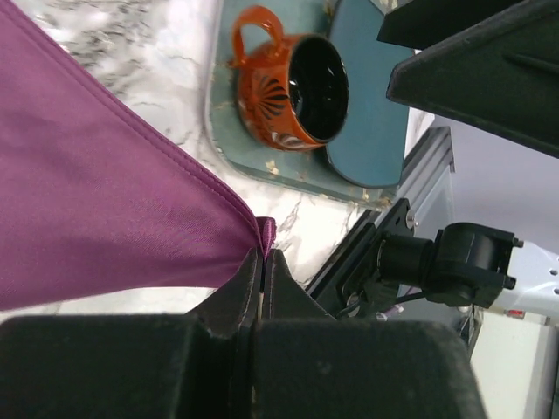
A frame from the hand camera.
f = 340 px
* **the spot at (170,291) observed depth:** 23.5 cm
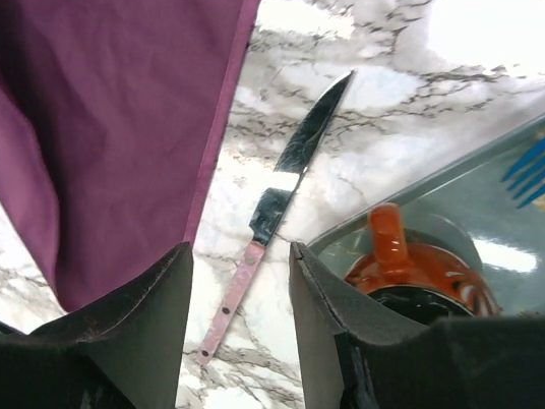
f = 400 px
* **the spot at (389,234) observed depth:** 17.7 cm
